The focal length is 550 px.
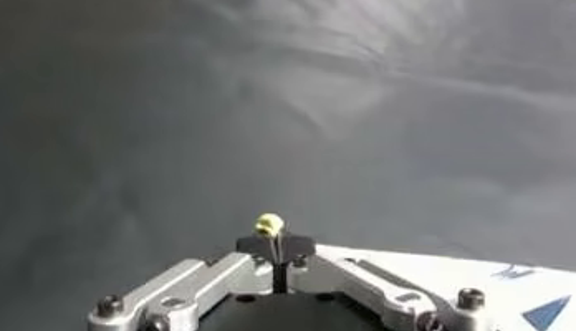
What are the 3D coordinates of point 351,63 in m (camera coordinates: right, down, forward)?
(0.042, -0.069, 0.365)

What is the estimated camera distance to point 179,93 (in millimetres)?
305

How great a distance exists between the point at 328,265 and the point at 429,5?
0.313m

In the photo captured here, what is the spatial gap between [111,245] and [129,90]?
10.4cm

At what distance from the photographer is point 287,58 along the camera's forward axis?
0.351 metres

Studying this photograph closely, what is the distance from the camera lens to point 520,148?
34.2 centimetres

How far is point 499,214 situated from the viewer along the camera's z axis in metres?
0.297

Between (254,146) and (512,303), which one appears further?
(254,146)

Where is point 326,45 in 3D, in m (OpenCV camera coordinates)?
(0.026, -0.083, 0.373)

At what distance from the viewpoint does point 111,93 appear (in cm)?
29.2

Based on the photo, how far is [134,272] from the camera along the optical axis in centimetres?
22.2

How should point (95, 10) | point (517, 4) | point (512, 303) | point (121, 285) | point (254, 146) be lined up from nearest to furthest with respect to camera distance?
point (121, 285) → point (512, 303) → point (254, 146) → point (95, 10) → point (517, 4)

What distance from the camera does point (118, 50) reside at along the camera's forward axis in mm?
319

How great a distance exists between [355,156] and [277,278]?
0.337 ft

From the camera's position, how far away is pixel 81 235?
0.748ft

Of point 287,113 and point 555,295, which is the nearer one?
point 555,295

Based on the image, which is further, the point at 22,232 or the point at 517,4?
the point at 517,4

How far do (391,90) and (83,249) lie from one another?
0.216 m

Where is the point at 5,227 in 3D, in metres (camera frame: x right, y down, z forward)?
(-0.118, 0.026, 0.221)

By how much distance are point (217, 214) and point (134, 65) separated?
117 mm

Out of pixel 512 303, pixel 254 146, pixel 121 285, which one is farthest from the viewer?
pixel 254 146

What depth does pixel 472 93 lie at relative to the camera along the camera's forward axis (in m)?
0.371

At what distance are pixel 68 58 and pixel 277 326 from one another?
8.48 inches
